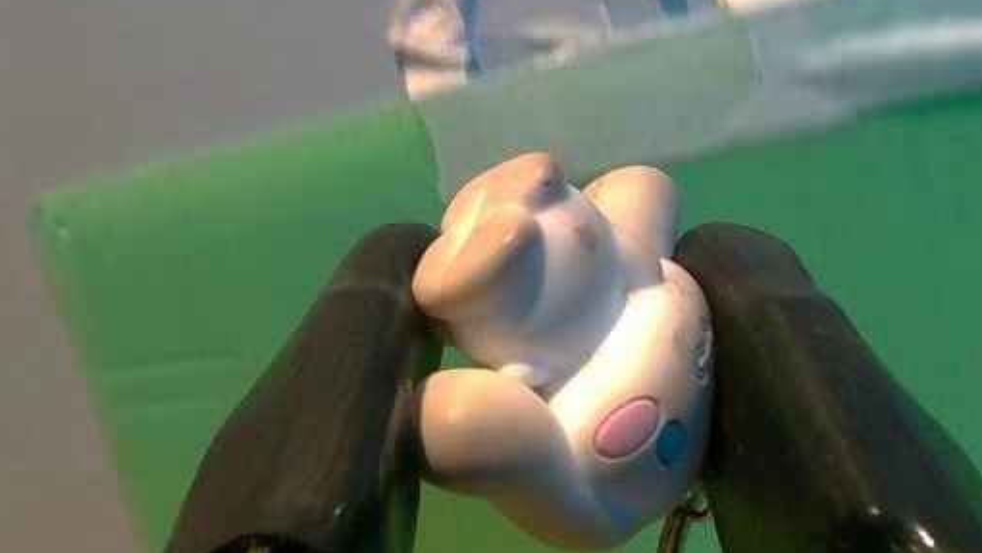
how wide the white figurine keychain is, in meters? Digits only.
0.024
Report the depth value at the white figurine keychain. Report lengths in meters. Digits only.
0.077
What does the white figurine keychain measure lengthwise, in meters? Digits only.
0.038
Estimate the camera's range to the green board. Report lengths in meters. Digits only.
0.155
